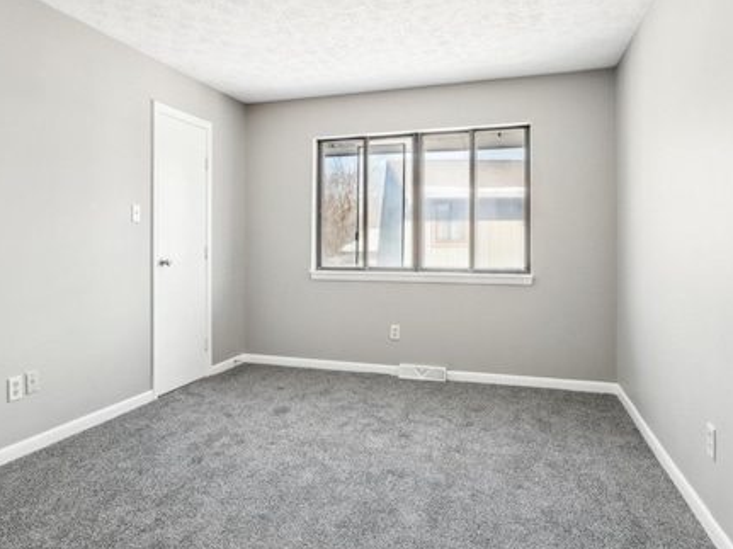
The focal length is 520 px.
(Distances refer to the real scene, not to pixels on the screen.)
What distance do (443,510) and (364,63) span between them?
117 inches

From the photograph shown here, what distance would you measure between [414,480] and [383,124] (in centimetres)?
300

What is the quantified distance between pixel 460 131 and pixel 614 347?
2.09 m

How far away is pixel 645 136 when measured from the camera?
123 inches

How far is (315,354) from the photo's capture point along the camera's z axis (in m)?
4.75

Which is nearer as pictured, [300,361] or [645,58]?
[645,58]

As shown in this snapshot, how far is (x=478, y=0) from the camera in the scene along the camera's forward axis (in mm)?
2803

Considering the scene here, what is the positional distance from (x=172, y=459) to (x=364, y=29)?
8.94 ft

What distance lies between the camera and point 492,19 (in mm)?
3047

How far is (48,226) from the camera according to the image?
2811mm

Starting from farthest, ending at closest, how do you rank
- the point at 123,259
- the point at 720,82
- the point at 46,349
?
the point at 123,259, the point at 46,349, the point at 720,82

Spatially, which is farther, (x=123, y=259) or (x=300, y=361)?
(x=300, y=361)

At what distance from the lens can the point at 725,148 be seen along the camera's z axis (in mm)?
1942

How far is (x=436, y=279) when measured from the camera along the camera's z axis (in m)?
4.43

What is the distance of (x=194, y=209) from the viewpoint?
13.5 feet

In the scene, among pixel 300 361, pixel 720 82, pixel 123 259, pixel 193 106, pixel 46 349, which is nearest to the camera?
pixel 720 82

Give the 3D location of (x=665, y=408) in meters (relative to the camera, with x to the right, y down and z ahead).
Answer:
(1.50, 0.67, 2.77)

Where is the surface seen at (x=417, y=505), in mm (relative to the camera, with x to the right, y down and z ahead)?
(212, 1001, 2328)

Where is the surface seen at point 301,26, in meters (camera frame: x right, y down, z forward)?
(-0.40, -1.52, 3.08)

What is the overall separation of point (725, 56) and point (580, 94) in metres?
2.27

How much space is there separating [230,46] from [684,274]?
9.67 feet

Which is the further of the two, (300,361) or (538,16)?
(300,361)

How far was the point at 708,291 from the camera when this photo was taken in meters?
2.15
